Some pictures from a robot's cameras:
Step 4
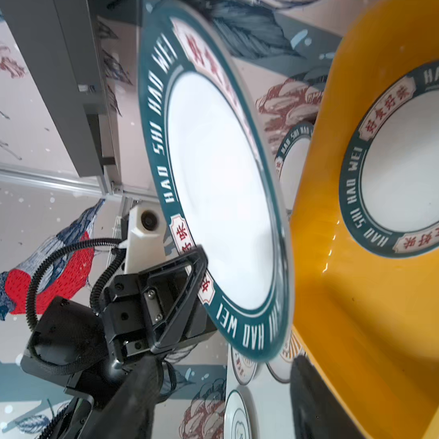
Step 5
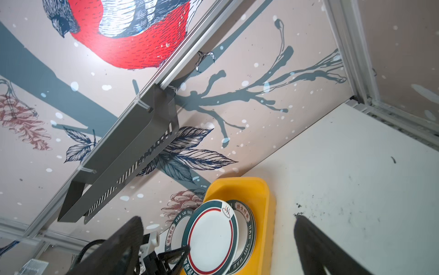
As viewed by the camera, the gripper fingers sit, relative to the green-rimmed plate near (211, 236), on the right.
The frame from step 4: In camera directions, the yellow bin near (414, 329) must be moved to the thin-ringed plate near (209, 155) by 19.2 cm left, 13.8 cm up and 9.2 cm back.
